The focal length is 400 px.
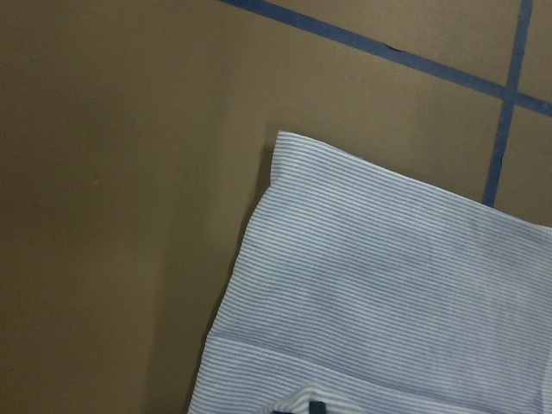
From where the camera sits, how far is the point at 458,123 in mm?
277

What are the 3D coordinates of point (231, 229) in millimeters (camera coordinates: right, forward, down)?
(-28, 252, 13)

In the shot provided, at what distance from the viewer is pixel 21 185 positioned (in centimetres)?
23.2

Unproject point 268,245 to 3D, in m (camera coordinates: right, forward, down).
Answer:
(-0.005, 0.244, 0.022)

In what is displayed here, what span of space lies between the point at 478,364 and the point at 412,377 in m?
0.05

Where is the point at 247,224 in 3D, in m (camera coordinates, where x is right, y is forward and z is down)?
(-0.017, 0.244, 0.009)

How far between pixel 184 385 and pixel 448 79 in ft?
0.87

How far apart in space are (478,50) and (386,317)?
7.68 inches

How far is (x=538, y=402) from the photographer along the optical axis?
276mm

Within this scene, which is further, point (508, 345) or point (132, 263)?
point (508, 345)

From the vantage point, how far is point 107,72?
240 millimetres

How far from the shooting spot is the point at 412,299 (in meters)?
0.26

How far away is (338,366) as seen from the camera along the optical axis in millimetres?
248

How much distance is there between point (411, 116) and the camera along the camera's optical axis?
272 millimetres

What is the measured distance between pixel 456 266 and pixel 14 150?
28.4 centimetres

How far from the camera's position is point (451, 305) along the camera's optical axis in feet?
0.87

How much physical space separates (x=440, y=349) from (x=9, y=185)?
0.927ft

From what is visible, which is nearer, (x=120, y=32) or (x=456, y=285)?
(x=120, y=32)

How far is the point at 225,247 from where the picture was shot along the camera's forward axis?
25.0 cm

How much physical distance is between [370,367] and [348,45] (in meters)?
0.21
